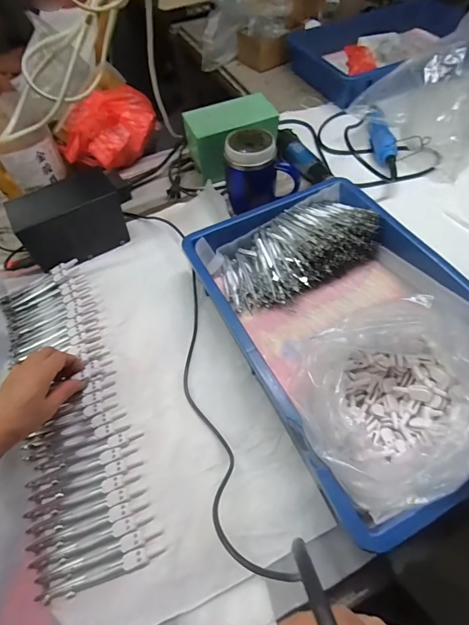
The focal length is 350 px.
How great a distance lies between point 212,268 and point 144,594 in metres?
0.409

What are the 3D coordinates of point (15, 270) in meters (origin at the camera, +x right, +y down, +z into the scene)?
(-0.368, -0.071, 0.590)

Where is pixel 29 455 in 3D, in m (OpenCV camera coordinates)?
(-0.253, 0.176, 0.433)

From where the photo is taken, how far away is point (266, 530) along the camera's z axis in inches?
14.20

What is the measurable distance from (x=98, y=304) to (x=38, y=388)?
172mm

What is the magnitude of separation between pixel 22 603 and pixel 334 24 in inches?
56.26

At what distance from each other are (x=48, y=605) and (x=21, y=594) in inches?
1.31

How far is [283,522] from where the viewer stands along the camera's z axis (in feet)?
1.194

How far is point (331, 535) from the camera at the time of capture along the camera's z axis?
35.2 centimetres

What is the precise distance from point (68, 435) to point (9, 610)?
16.9 centimetres

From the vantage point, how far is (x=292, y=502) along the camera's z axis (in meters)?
0.375

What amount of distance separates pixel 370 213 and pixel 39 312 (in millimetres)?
518

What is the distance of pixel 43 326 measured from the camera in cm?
52.8

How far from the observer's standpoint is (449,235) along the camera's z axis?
23.31 inches

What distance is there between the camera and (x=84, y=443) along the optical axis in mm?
432

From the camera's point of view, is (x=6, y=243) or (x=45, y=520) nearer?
(x=45, y=520)

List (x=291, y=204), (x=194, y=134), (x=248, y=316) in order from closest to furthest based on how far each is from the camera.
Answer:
(x=248, y=316), (x=291, y=204), (x=194, y=134)

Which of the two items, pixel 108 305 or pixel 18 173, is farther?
pixel 18 173

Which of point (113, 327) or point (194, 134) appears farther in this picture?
point (194, 134)

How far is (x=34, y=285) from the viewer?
56.7 cm

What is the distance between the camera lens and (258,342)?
1.582 feet

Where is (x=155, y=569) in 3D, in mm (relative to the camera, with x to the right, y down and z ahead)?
(-79, 258, 352)

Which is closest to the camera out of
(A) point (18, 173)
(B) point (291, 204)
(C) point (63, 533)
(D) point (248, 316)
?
(C) point (63, 533)
